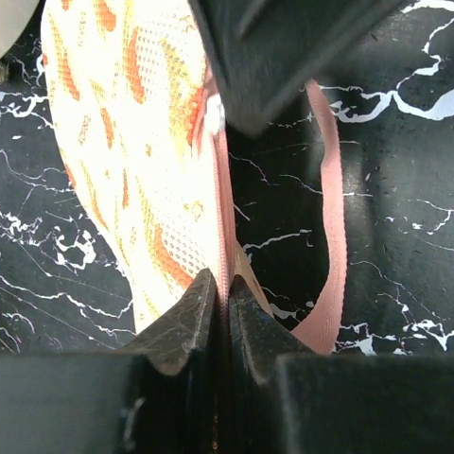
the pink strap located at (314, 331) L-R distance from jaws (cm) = 5.0 right
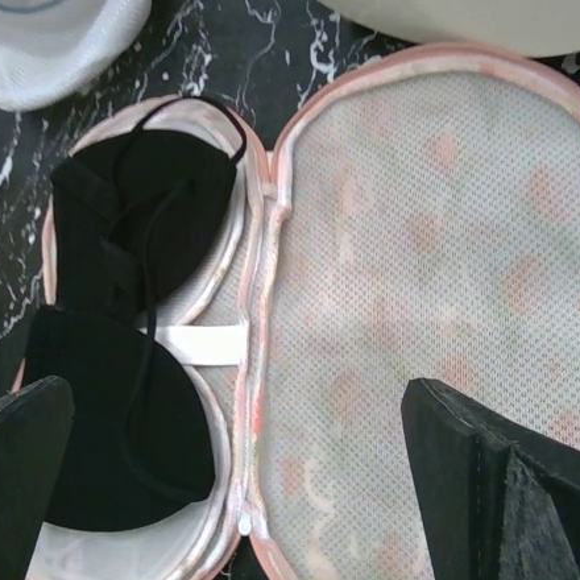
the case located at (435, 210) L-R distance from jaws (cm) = 10.0 right
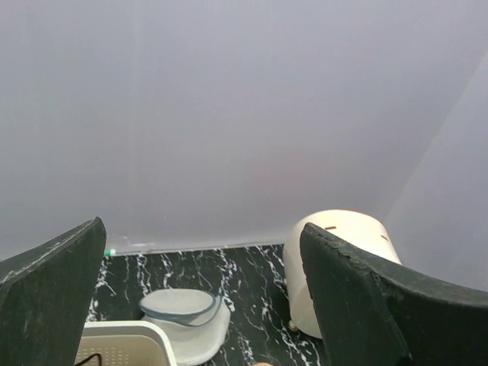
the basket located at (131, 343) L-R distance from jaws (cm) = 10.8 left
